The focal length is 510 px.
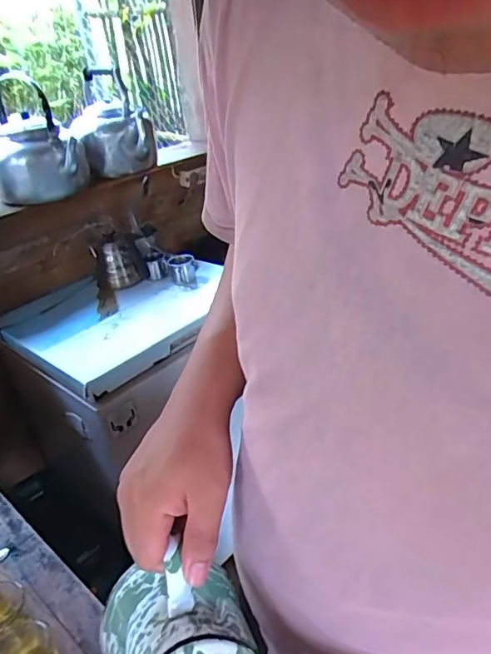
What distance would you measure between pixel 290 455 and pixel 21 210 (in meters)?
1.156

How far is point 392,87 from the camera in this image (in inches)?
8.05

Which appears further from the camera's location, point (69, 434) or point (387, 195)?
point (69, 434)

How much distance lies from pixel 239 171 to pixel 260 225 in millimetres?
52

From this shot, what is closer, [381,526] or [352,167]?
[352,167]

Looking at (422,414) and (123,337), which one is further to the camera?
(123,337)

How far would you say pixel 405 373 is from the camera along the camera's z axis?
0.229 meters

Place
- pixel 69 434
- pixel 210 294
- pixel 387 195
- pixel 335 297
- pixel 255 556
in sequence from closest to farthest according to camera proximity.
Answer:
pixel 387 195, pixel 335 297, pixel 255 556, pixel 210 294, pixel 69 434

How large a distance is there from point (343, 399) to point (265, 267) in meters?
0.090

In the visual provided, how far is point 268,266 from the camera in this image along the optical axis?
0.301 metres

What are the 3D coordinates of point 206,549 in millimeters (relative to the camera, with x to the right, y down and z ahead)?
(-27, 154, 354)

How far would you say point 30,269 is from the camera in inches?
54.34

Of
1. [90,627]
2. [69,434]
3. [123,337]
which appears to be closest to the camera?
[90,627]

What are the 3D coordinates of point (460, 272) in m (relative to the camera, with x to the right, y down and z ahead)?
(0.084, -0.021, 0.199)

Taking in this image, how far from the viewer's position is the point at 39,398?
1632 millimetres

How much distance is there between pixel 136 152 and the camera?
1406 mm

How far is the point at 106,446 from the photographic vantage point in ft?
3.548

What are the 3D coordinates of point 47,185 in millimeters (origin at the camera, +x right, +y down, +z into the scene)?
(-496, -356, 1282)

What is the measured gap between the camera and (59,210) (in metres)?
1.338

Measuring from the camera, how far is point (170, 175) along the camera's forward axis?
1.637 meters

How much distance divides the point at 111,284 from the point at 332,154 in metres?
1.185

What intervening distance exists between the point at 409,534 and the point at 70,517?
4.558 ft

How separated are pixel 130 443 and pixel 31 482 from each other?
1.957ft
